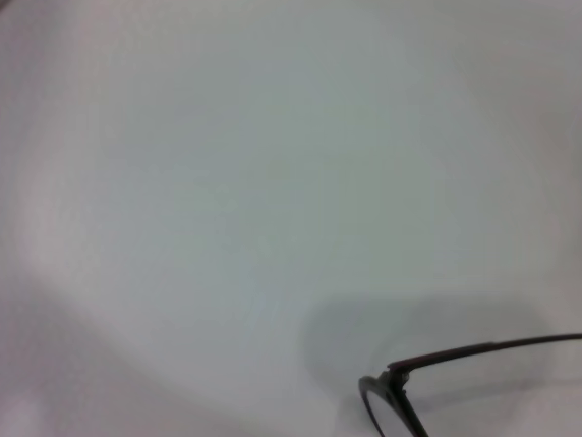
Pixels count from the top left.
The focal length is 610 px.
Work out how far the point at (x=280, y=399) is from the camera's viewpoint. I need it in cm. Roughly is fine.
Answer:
23 cm.
